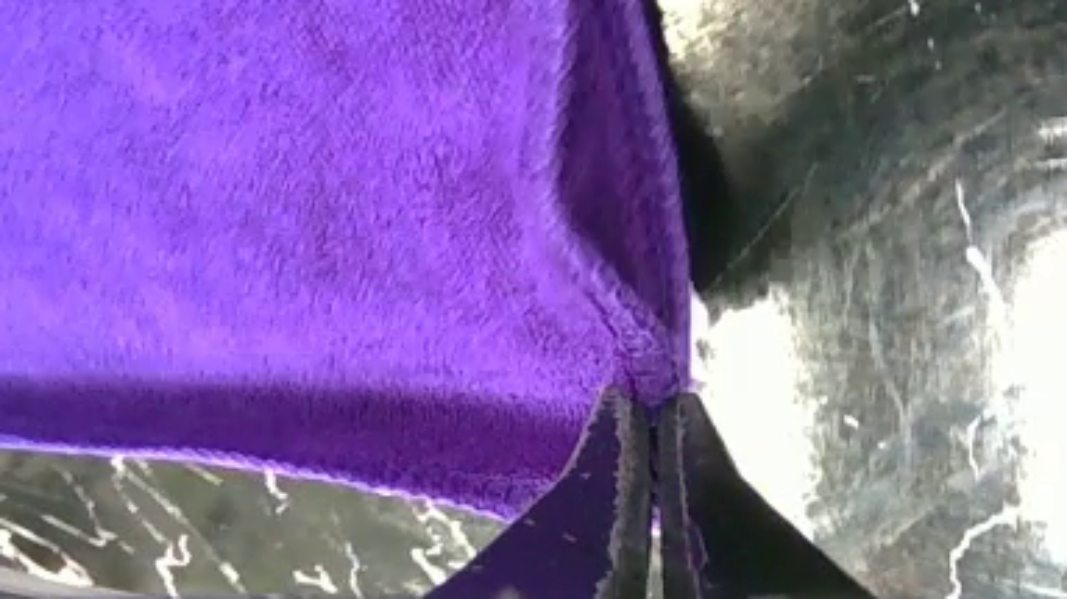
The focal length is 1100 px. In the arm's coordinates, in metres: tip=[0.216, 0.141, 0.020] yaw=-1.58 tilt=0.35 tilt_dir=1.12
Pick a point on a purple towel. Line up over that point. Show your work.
Purple towel: at (215, 112)
Going straight down, the gripper lands at: (686, 343)
Gap right in the image ~ -0.061 m
Gap up in the image ~ 0.035 m
Image right, in the arm's axes = (cos(yaw), sin(yaw)) = (cos(-1.58), sin(-1.58)) = (-0.009, -1.000)
Image up, in the arm's axes = (-sin(yaw), cos(yaw)) = (1.000, -0.009)
Move = gap right * image right + gap up * image up = -0.061 * (-0.009, -1.000) + 0.035 * (1.000, -0.009) = (0.036, 0.061) m
New position = tip + move = (0.216, 0.141) + (0.036, 0.061) = (0.252, 0.202) m
Distance to move = sqrt(0.036**2 + 0.061**2) = 0.071 m
Lined up already (within 0.02 m)? 0.071 >= 0.02, so no
